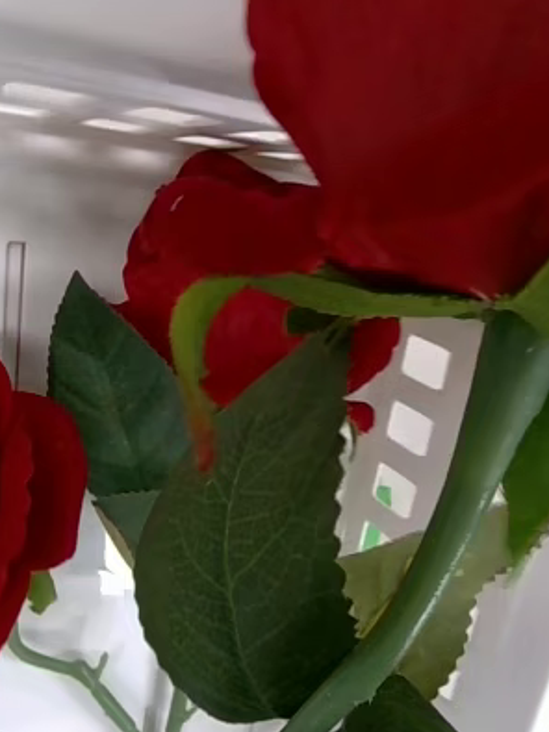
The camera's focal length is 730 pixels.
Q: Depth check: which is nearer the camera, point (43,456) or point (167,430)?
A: point (43,456)
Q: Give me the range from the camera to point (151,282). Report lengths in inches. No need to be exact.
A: roughly 8 inches
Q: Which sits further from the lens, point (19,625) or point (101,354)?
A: point (19,625)
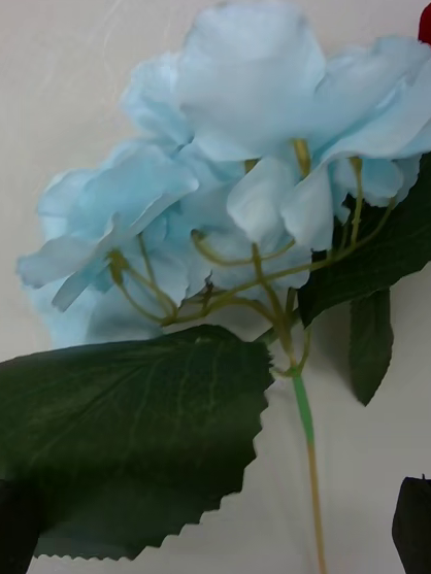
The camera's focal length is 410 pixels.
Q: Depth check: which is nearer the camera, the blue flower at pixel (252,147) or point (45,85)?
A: the blue flower at pixel (252,147)
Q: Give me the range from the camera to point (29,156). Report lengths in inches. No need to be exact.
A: roughly 7 inches
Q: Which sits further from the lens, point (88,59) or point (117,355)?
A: point (88,59)
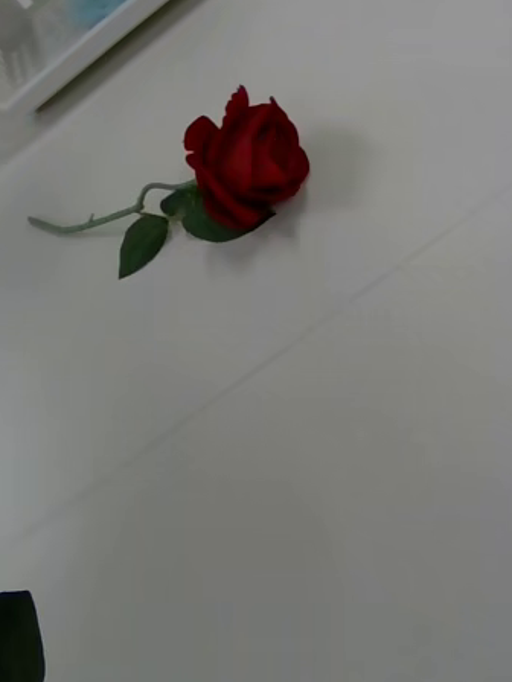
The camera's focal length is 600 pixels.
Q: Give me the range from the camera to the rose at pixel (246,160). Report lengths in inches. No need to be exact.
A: roughly 14 inches
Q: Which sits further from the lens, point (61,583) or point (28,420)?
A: point (28,420)
